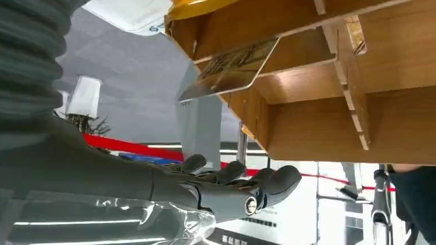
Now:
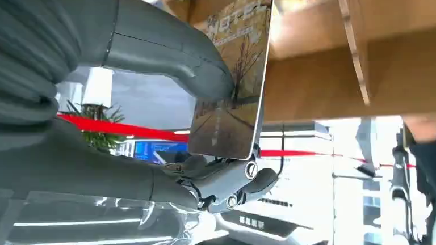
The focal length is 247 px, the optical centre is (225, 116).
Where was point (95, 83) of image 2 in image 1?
[82, 93]
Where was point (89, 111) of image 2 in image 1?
[74, 121]
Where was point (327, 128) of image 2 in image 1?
hidden
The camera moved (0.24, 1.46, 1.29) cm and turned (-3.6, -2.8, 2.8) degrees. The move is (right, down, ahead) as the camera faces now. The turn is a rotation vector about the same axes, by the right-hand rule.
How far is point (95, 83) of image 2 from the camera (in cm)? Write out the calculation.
In image 1: (82, 93)
Lens distortion: small
Without the rotation = (82, 93) rotated by (3.6, 2.8, -2.8) degrees = (95, 85)
Shift in y = 85 - 83 = 2 px, too small to triangulate
Estimated depth ≈ 259.5 cm
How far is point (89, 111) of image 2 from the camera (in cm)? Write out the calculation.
In image 1: (74, 121)
Lens distortion: small
Without the rotation = (74, 121) rotated by (3.6, 2.8, -2.8) degrees = (90, 112)
Shift in x = 90 - 89 = 1 px, too small to triangulate
Estimated depth ≈ 260.9 cm
